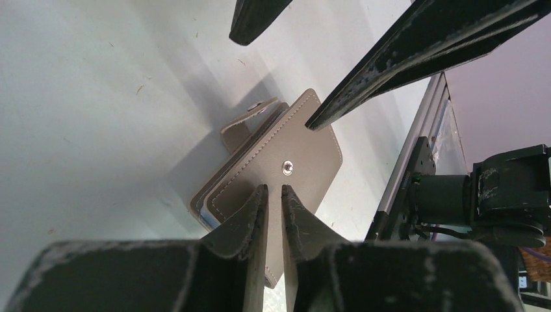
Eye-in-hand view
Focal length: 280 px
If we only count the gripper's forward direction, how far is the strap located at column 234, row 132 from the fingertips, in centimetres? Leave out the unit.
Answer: 3.9
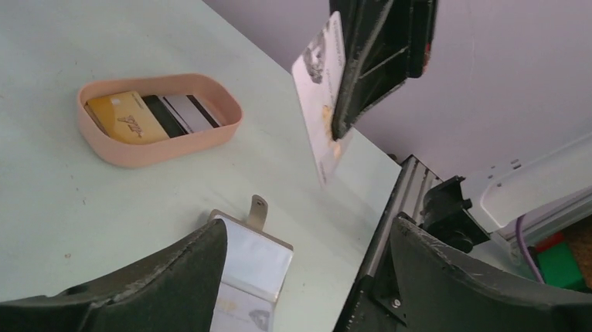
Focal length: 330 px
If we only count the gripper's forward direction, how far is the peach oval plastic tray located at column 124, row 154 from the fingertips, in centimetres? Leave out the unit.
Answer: 16.0
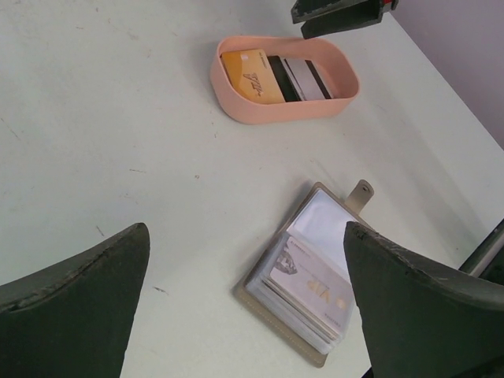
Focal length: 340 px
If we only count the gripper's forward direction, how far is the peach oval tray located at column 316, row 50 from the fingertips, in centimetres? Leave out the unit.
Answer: 35.9
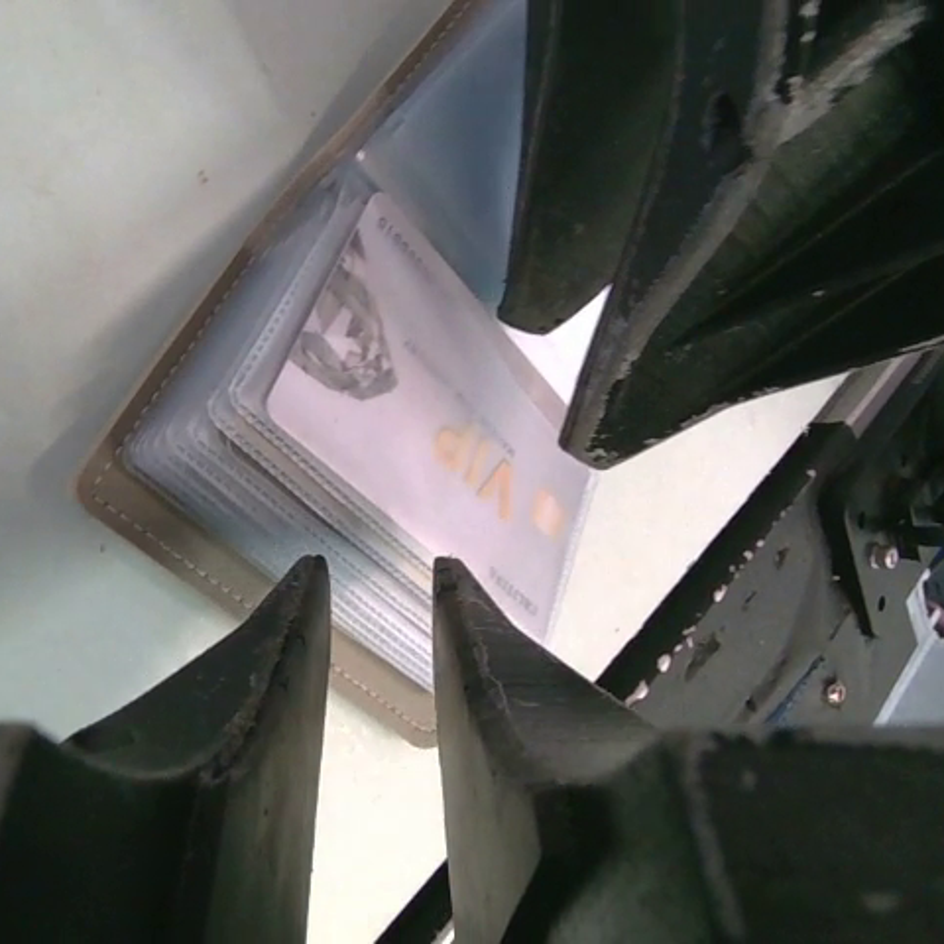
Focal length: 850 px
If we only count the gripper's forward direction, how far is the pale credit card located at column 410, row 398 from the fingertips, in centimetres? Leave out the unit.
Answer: 3.2
